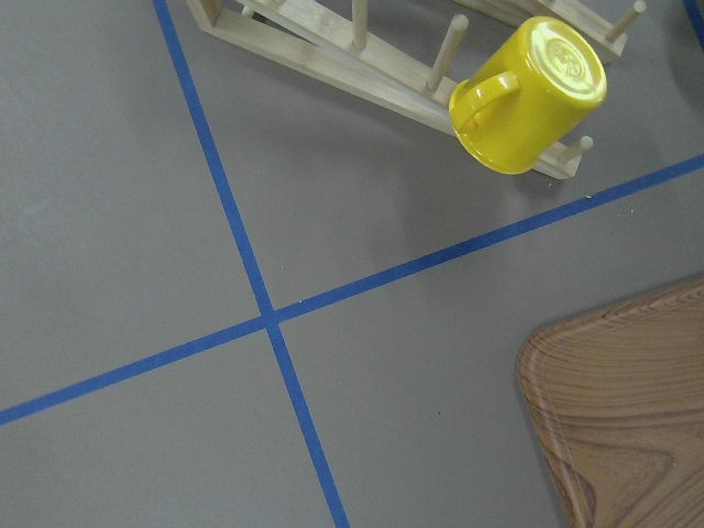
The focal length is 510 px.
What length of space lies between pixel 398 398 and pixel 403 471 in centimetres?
5.4

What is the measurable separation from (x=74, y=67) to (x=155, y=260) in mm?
166

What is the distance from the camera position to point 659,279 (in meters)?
0.393

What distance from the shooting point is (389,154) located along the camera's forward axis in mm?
398

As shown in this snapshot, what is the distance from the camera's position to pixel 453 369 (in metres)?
0.388

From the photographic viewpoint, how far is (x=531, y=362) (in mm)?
376

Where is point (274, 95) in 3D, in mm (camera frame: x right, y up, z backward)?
(-61, 134, -400)

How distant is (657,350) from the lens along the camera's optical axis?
1.233 feet

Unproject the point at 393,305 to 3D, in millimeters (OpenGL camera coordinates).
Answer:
(31, -30, -391)

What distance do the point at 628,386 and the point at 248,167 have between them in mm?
329

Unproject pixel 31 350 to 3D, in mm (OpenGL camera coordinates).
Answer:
(-244, -64, -387)

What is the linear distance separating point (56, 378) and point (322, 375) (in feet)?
0.661

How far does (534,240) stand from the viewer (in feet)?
1.295

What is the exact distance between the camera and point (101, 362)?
38.7cm

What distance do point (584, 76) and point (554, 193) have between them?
11.9 cm

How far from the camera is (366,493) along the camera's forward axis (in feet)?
1.252

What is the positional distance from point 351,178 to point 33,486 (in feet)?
1.097

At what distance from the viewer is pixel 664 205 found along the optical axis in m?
0.397
